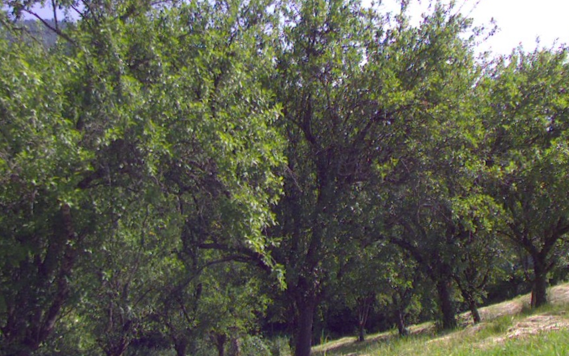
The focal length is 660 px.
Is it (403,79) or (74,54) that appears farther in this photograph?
(403,79)

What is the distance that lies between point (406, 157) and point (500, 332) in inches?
119

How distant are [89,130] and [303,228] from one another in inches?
228

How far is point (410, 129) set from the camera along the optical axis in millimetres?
10974

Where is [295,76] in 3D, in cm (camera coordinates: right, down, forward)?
(15, -156, 1073)

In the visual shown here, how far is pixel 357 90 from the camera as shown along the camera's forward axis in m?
9.73

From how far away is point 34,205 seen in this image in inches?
248

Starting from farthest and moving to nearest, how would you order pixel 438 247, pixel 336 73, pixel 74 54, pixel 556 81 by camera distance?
pixel 438 247 > pixel 556 81 > pixel 336 73 > pixel 74 54

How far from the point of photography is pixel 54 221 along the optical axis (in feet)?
22.8

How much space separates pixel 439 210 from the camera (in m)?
11.7

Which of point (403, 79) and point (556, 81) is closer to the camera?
point (403, 79)

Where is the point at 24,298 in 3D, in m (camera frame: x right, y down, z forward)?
(-3.15, 1.40, 7.67)

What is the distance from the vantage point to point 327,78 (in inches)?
381

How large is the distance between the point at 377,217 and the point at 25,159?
6.18 m

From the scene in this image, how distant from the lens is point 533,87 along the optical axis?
14496 millimetres

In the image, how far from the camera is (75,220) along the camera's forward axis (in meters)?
6.92

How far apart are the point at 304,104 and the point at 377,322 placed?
3442 cm

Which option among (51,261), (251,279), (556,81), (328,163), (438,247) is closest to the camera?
(51,261)

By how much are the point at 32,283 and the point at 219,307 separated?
12.0 meters

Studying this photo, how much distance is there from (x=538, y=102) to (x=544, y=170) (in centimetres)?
153

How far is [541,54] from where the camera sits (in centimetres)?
1423

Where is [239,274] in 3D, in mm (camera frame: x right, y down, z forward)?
(-1205, 2488, 17493)

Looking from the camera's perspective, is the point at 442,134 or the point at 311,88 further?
the point at 442,134
